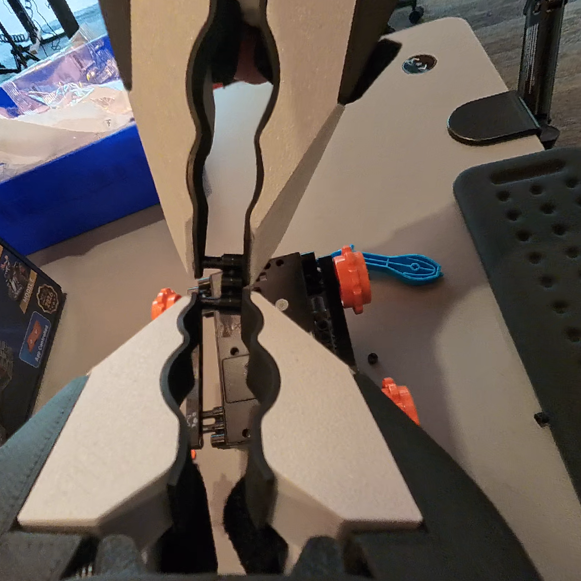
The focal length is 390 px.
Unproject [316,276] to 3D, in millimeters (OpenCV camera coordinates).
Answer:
(13, -7, 236)

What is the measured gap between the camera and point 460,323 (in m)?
0.325

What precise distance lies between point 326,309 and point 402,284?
14.6 cm

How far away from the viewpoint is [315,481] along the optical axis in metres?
0.067

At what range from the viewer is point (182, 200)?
132 millimetres

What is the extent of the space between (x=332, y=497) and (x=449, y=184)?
388mm

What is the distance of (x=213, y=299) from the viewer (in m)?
0.140

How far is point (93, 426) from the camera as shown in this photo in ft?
0.233

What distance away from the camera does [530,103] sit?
0.474 m

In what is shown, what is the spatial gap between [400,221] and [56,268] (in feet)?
1.242

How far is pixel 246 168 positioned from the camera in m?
0.467

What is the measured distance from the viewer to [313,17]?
0.399 ft

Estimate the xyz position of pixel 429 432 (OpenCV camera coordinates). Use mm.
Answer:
(94, 101, 282)

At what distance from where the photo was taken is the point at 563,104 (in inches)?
74.24

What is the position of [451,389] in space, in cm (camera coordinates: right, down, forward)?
(11.2, 7.4, 29.7)
